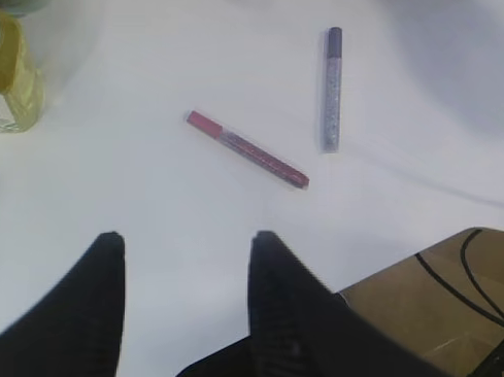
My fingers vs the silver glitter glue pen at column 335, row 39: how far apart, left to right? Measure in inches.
It comes to 6.0 inches right.

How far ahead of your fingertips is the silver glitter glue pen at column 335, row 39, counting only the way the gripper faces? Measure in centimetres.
41.5 centimetres along the approach axis.

